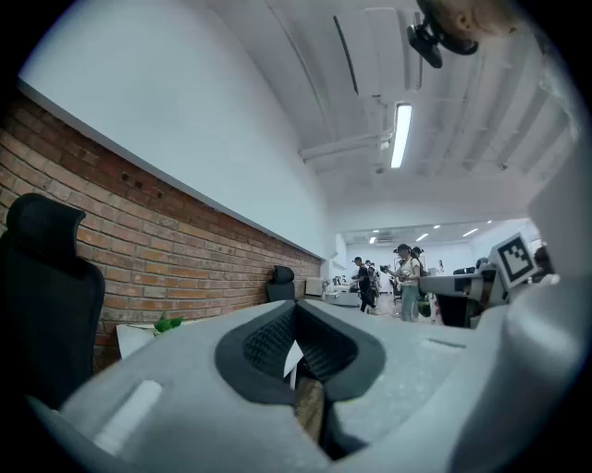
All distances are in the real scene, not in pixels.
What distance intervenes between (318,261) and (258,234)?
197.5 centimetres

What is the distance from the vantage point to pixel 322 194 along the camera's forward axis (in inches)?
116.65

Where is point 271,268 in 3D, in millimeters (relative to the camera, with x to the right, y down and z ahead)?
(-226, 342, 1359)

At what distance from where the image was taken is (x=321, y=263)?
3069 millimetres

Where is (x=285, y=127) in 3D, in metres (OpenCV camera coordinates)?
(-0.109, -1.337, 1.488)

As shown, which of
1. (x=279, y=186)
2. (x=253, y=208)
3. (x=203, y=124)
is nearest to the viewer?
(x=203, y=124)

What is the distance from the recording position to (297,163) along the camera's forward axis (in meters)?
1.768

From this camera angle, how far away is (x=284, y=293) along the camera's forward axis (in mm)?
1311

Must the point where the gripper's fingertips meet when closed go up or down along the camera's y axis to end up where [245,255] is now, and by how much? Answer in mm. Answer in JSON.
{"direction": "down", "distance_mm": 114}

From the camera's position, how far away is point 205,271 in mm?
736

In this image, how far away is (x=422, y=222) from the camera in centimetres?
243.2

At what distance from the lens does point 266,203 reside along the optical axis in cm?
111.6

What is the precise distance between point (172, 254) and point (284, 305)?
766 mm

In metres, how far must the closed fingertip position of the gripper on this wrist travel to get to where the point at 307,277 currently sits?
2.212

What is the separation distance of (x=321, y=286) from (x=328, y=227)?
5.370ft

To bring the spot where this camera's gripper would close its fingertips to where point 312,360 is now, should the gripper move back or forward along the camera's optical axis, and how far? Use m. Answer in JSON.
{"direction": "back", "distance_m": 0.029}

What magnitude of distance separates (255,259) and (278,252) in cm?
37.6

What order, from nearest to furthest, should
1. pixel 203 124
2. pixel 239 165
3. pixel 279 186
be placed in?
pixel 203 124, pixel 239 165, pixel 279 186

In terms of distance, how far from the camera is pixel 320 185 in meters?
2.906

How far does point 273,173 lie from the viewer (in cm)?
123.0

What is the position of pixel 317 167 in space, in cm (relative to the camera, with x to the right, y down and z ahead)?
(45.4, -128.7, 252.7)

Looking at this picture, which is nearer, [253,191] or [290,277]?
[253,191]

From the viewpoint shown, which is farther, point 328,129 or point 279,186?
point 328,129

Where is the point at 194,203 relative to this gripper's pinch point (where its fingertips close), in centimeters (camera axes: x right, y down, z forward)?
(-57.7, -22.8, 58.4)

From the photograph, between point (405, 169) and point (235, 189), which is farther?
point (405, 169)

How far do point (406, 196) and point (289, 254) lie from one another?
3068 mm

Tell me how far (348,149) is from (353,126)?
19.38 inches
